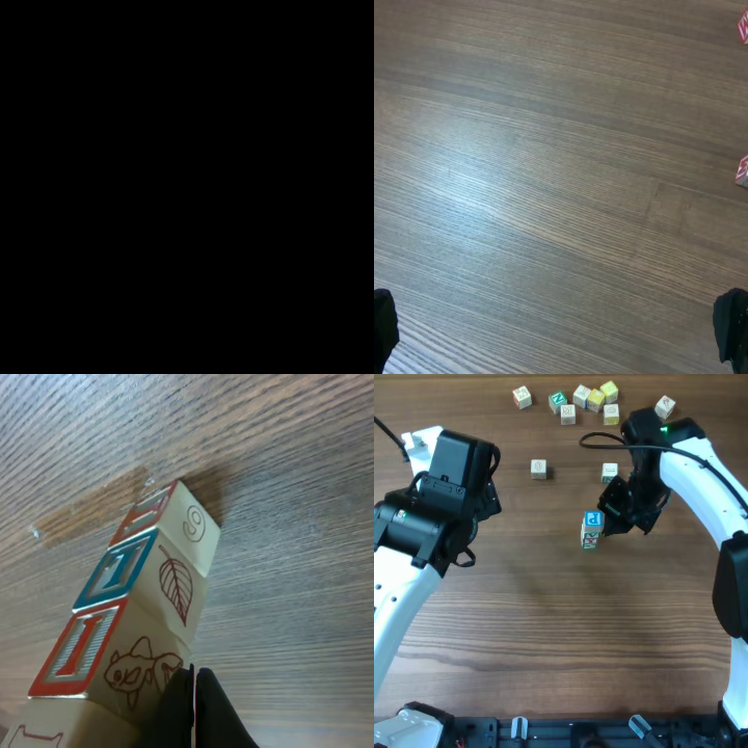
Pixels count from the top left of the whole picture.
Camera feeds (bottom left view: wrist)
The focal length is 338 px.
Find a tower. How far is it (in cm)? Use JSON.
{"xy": [137, 615], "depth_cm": 9.7}
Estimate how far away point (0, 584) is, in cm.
24.4
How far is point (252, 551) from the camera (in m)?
0.155
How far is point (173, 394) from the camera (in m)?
0.112
